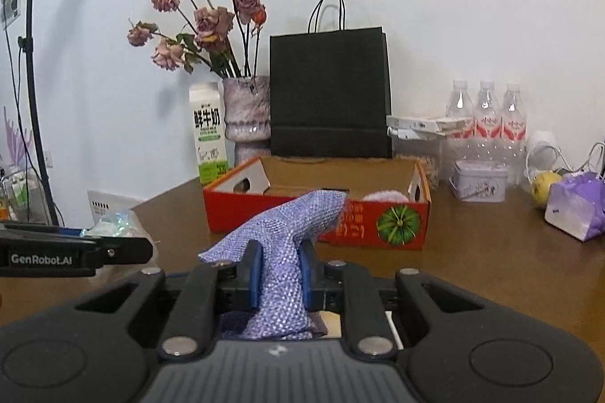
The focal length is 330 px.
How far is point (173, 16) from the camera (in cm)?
90.6
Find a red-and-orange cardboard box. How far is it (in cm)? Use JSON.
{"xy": [269, 181], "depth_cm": 71.6}
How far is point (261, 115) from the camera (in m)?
0.744
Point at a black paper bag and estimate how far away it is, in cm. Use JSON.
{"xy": [331, 78], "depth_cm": 65.3}
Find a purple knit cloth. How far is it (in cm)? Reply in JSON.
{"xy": [284, 302], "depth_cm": 10.3}
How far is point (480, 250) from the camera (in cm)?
39.1
